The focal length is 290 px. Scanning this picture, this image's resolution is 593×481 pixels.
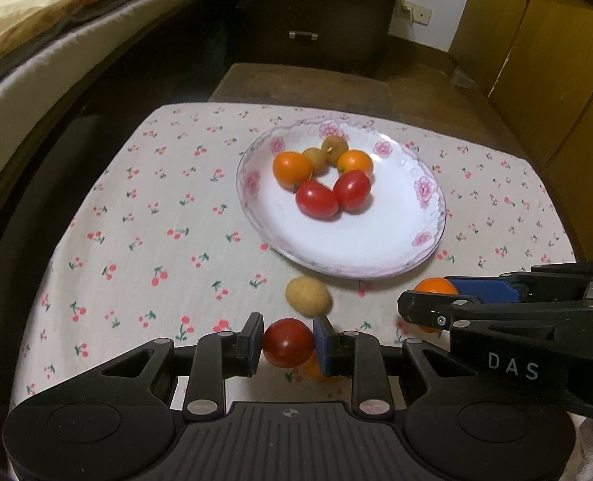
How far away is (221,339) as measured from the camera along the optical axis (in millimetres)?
103

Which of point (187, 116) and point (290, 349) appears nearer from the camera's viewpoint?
point (290, 349)

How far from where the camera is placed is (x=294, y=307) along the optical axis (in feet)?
0.645

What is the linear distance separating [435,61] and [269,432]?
160.8cm

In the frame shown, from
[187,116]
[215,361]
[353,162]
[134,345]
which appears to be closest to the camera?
[215,361]

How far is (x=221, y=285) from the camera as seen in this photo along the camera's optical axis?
0.706ft

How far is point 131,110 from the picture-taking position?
370 millimetres

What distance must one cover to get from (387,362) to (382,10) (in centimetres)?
103.6

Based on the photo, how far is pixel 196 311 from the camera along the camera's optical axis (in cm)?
20.2

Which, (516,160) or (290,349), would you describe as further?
(516,160)

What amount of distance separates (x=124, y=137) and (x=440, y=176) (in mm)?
431

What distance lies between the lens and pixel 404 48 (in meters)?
1.120

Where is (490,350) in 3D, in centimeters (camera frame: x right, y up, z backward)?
(6.4, -3.5, -7.5)

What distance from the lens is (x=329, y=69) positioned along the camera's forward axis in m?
0.927

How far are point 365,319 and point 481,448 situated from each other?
17.6 cm

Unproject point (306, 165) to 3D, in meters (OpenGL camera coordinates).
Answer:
(0.009, 0.066, -0.252)

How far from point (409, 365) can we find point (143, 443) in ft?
0.259

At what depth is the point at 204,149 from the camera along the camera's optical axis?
30.2 cm

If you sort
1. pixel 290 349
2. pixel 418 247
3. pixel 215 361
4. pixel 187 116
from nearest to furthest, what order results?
1. pixel 215 361
2. pixel 290 349
3. pixel 418 247
4. pixel 187 116

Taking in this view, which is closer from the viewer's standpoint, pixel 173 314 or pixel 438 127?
pixel 173 314

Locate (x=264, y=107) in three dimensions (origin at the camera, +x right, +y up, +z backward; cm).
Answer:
(-4.1, 17.3, -35.1)

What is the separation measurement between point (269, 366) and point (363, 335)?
10.5cm

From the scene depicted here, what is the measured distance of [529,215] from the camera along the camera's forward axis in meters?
0.296
